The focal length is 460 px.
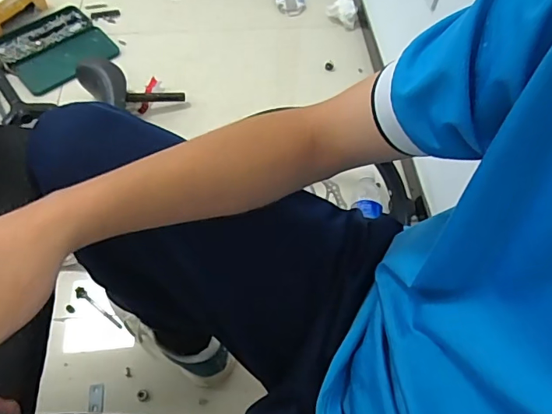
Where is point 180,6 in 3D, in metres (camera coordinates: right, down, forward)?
(-0.275, -0.575, 1.305)

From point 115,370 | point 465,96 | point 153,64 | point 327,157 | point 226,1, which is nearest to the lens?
point 465,96

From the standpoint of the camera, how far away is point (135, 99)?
105.6cm

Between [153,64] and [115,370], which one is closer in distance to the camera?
[115,370]

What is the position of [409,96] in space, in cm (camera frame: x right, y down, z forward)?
(8.5, -7.1, 29.4)

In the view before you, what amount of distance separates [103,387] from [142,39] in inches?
34.95

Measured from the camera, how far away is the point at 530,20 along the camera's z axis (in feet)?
0.798

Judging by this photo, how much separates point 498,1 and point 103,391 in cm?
77.2

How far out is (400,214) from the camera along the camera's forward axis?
36.97 inches

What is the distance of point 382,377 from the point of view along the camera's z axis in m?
0.384

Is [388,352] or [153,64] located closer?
[388,352]

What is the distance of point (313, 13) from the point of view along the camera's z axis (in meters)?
1.289

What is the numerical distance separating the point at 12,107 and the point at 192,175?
0.888 metres

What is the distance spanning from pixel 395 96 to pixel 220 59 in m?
0.961

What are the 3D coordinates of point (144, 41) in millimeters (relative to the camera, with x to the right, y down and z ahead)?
(-354, -445, 1220)

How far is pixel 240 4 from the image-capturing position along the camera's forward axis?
132.5 cm

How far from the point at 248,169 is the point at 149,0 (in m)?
1.161

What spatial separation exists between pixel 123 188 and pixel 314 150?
0.152m

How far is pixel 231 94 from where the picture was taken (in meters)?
1.153

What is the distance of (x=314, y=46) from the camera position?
3.988 ft

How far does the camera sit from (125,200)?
0.296 meters

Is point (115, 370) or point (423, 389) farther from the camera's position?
point (115, 370)

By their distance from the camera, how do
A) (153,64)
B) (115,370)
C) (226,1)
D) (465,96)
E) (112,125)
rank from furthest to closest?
(226,1), (153,64), (115,370), (112,125), (465,96)
